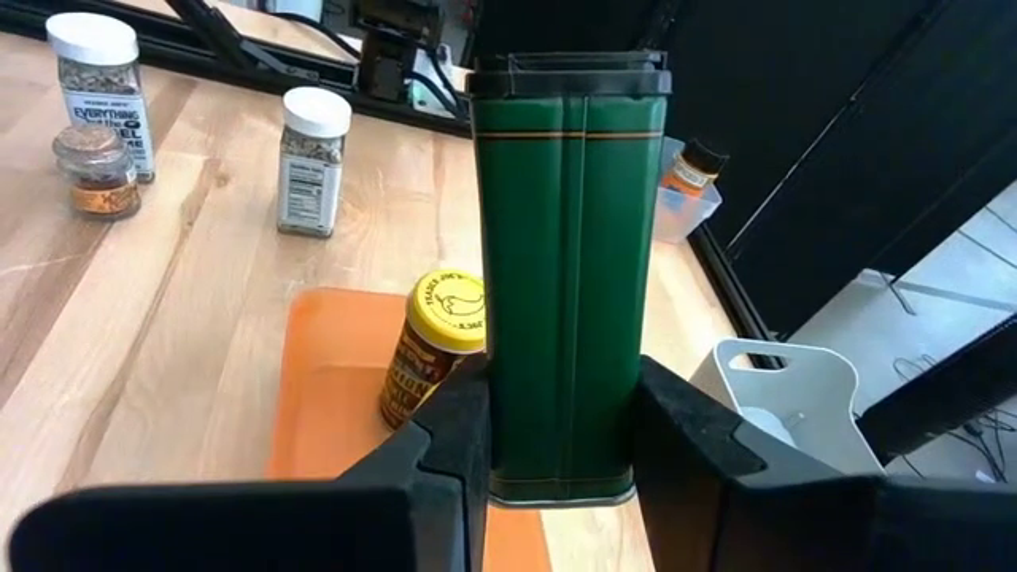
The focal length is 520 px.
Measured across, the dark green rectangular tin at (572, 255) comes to three centimetres.
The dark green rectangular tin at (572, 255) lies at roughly eight centimetres from the camera.
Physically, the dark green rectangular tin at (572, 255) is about eight centimetres in length.
